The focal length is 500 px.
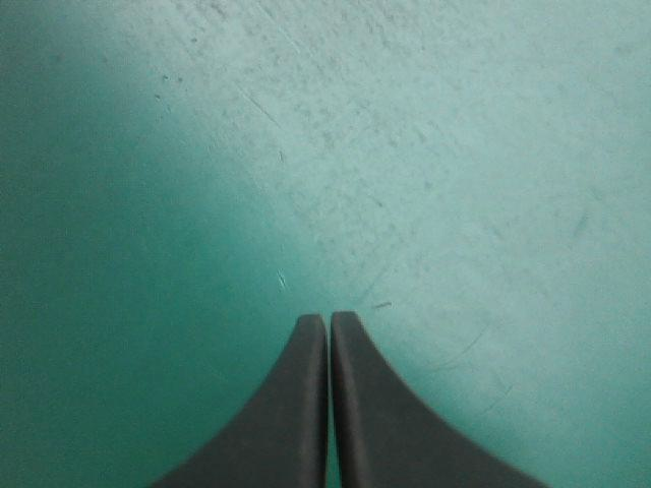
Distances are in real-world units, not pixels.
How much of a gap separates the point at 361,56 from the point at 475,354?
169 millimetres

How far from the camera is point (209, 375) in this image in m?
0.243

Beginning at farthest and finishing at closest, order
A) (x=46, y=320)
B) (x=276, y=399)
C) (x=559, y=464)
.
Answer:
(x=46, y=320), (x=559, y=464), (x=276, y=399)

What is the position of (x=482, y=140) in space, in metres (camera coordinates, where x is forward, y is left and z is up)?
(0.256, -0.082, 0.040)

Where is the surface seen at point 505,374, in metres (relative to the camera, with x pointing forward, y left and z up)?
(0.221, -0.080, -0.068)

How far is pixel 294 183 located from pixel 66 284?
0.438 ft

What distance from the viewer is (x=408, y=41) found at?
0.282 meters

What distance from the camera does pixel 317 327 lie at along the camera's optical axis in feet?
0.350

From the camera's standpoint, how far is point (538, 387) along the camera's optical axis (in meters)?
0.217

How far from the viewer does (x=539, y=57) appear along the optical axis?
0.868 feet

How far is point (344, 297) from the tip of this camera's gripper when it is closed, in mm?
124

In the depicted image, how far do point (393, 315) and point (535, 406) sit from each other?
0.070 metres

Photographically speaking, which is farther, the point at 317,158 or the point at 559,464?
the point at 317,158

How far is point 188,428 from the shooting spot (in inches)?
9.34

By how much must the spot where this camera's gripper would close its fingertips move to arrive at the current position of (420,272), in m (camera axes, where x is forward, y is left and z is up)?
(0.121, -0.046, 0.006)

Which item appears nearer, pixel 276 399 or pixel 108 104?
pixel 276 399

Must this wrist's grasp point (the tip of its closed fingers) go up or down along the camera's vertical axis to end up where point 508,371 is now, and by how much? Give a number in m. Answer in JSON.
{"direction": "down", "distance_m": 0.035}

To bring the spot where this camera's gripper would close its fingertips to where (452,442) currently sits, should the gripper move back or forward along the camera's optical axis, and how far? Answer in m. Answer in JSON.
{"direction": "back", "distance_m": 0.053}

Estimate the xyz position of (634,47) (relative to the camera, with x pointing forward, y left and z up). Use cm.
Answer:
(25.7, -15.8, 8.7)

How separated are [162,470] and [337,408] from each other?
172 millimetres

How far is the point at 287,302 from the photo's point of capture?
9.74 inches

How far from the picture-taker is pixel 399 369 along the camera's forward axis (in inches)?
9.02

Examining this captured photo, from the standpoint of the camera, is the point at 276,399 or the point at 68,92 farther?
the point at 68,92

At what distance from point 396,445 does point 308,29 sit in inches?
10.61

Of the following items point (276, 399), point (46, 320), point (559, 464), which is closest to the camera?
point (276, 399)

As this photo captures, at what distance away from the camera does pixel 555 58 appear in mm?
263

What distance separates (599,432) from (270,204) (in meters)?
0.180
